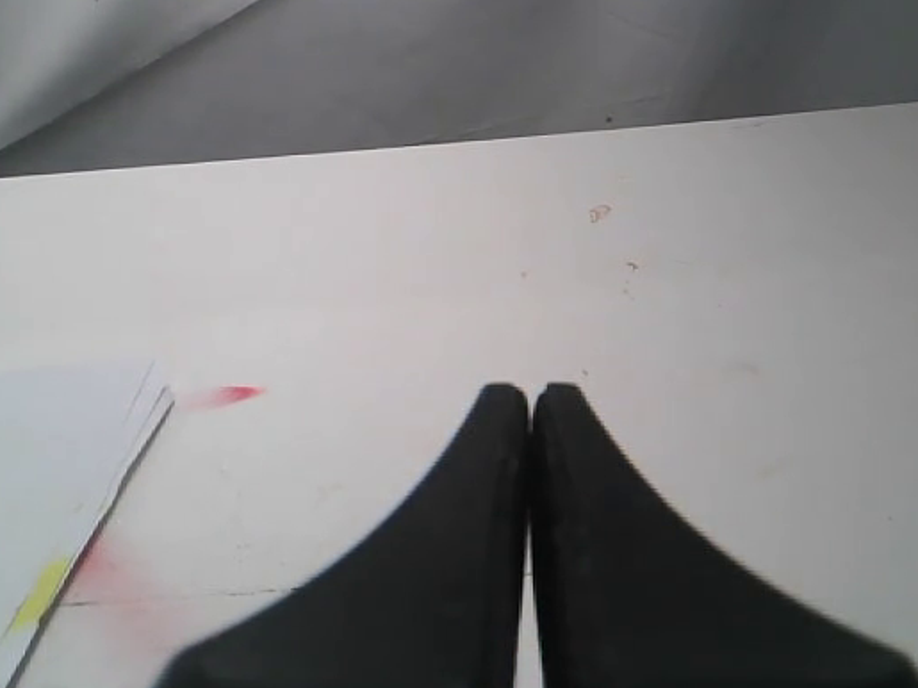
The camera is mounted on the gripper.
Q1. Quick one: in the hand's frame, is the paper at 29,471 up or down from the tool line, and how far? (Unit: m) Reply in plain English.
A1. For the arm to point straight at the paper at 29,471, its up/down shift in the gripper's frame is 0.161 m down.

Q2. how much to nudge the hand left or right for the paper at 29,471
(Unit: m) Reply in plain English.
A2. Seen from the wrist camera, the paper at 29,471 is offset from the fingertips by 0.219 m left.

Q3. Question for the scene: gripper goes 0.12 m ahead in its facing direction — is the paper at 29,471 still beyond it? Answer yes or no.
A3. Yes

